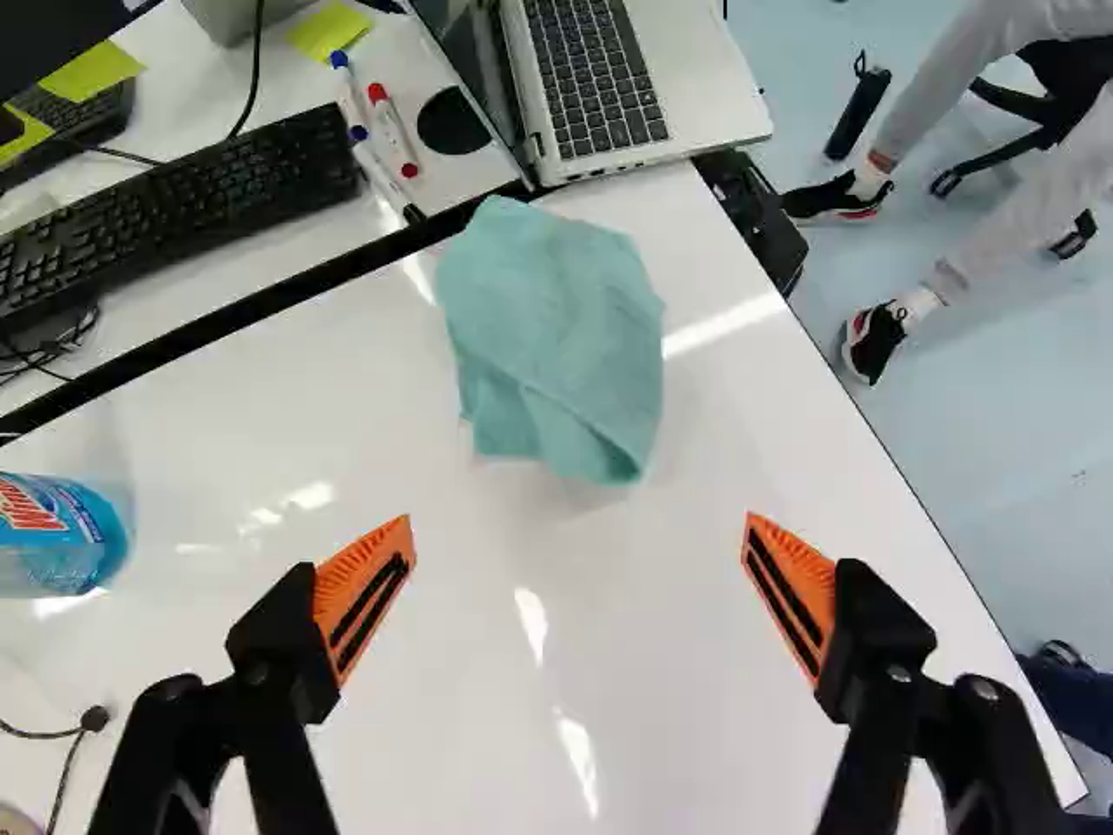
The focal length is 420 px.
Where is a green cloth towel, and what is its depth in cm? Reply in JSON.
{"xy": [546, 296], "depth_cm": 32.3}
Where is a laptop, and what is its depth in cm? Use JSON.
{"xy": [593, 87], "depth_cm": 40.3}
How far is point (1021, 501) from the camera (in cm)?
102.8
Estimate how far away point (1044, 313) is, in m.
1.137
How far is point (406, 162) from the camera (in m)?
0.398
